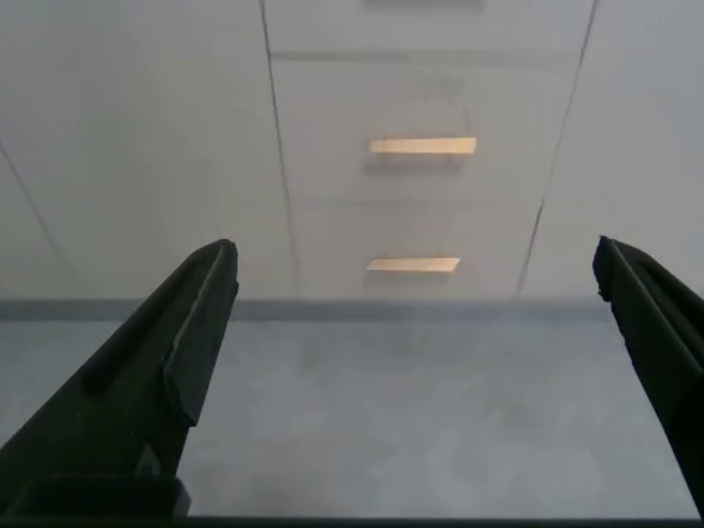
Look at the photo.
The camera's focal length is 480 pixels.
What's the z-distance of point (295, 468) from the camera?
[A] 41.5 in [B] 29.5 in [C] 58.2 in
[B] 29.5 in
What's the z-distance of the drawer fronts located at (421, 147) from the camera?
[A] 94.4 in [B] 26.4 in [C] 50.0 in
[B] 26.4 in
What's the z-distance of point (414, 47) from the camera?
[A] 23.1 in [B] 39.7 in [C] 13.4 in
[A] 23.1 in
What's the z-distance of point (299, 478) from the camera?
[A] 29.0 in [B] 61.3 in [C] 129.5 in
[A] 29.0 in
What's the z-distance of point (459, 189) from the camera?
[A] 28.2 in [B] 81.0 in [C] 16.6 in [D] 47.8 in
[A] 28.2 in
What's the z-distance of point (267, 343) from the camera?
[A] 89.4 in [B] 24.3 in [C] 37.5 in [D] 57.9 in
[C] 37.5 in
